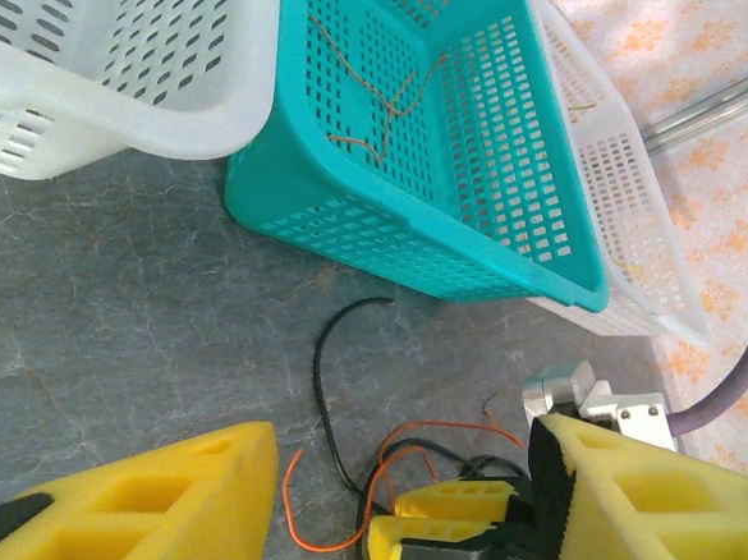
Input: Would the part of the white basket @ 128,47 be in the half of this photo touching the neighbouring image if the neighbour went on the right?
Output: No.
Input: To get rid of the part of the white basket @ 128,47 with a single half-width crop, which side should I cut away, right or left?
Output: Left.
